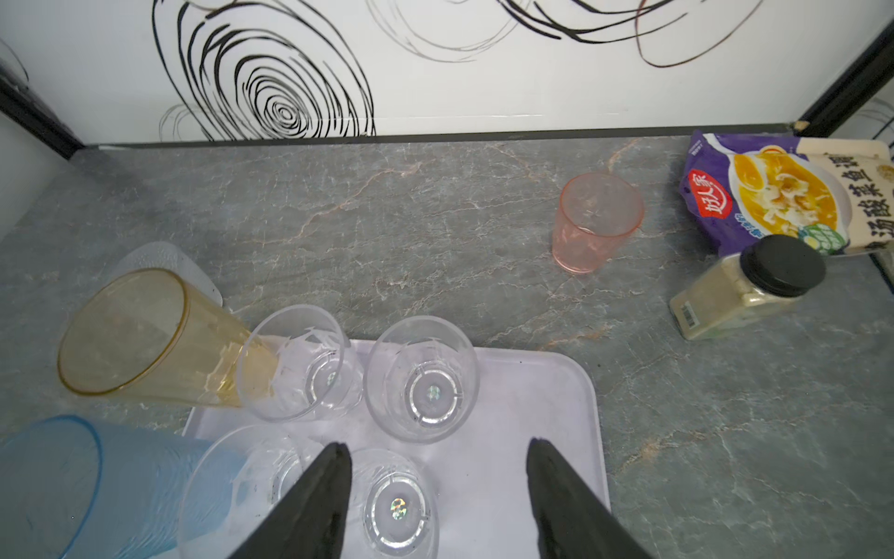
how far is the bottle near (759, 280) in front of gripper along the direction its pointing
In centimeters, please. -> 13.5
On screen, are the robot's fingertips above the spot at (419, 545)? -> Yes.
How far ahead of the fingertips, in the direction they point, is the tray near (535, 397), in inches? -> 5.9
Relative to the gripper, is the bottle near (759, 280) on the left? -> No.
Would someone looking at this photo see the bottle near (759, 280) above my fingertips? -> Yes.
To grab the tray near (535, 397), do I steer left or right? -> right
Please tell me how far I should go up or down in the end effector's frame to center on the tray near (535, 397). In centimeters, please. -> 13.6 down
